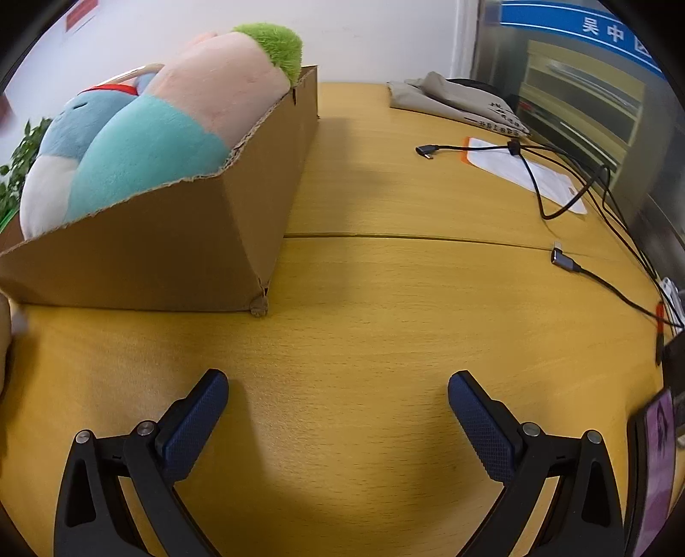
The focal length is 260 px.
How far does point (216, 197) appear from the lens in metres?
0.071

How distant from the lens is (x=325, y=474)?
0.088 m

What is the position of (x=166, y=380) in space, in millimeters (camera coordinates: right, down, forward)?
(-88, 43, 108)

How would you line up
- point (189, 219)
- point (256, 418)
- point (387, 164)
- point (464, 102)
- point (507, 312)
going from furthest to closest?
point (464, 102) → point (387, 164) → point (507, 312) → point (256, 418) → point (189, 219)

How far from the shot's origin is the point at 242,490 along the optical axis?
8.1 centimetres

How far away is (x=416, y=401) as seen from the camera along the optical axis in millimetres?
106

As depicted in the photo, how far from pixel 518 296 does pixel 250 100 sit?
0.192m

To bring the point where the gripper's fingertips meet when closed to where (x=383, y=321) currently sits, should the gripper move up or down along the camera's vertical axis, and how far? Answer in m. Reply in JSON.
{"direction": "up", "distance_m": 0.023}

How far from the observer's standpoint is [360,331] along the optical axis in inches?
4.98

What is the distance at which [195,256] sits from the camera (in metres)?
0.092

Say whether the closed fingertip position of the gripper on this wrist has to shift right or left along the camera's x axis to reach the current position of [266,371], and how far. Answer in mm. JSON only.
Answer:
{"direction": "left", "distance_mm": 35}

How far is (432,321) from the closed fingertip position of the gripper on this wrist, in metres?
0.052

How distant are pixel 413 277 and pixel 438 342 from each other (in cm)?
4.2

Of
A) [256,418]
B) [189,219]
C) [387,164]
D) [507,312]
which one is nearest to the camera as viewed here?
[189,219]

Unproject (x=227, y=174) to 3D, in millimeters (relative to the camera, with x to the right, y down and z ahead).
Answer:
(-34, -37, 69)

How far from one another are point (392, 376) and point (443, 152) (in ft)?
0.883

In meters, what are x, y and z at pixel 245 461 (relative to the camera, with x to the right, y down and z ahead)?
(-0.040, 0.069, 0.089)

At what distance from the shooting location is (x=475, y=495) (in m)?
0.078

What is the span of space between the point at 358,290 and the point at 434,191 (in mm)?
127

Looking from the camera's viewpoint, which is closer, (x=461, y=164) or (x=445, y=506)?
(x=445, y=506)

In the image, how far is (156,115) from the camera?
0.074m

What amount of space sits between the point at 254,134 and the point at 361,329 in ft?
0.328

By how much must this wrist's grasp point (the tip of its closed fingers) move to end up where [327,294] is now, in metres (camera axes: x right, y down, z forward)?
(-0.008, -0.037, 0.010)

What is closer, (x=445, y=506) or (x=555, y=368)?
(x=445, y=506)

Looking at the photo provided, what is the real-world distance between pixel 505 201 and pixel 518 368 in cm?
17.1

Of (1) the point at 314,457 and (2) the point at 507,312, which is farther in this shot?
(2) the point at 507,312

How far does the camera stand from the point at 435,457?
91 millimetres
